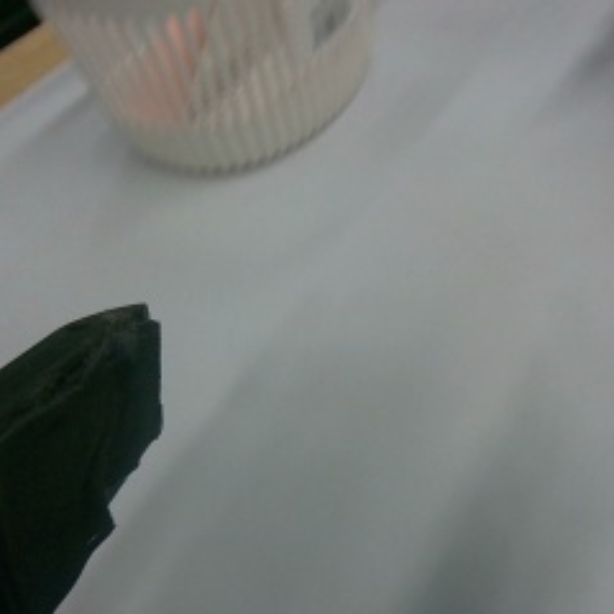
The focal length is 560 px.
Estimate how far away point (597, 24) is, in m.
0.319
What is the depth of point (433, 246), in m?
0.241
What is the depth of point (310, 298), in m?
0.231
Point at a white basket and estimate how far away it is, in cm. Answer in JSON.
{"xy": [221, 75], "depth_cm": 23.0}
